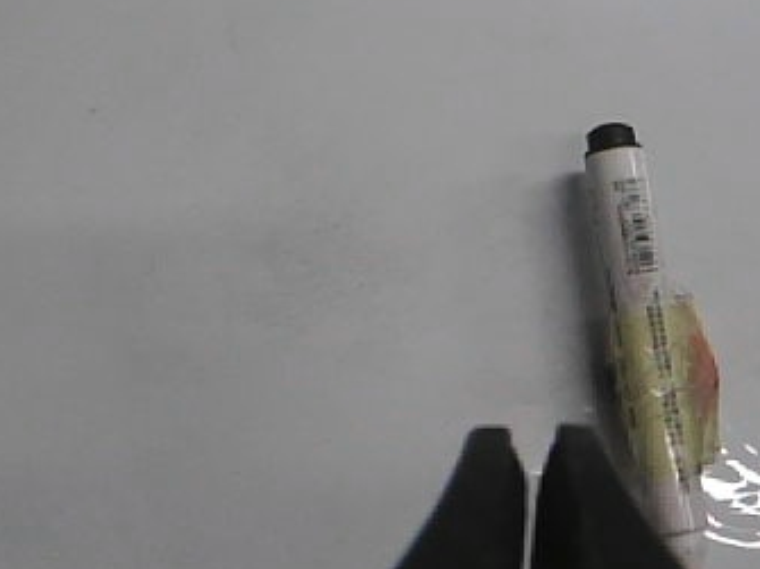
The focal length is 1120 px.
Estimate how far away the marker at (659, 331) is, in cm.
28.3
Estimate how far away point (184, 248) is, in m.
0.30
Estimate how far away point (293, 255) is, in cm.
30.5
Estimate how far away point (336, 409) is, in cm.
30.0
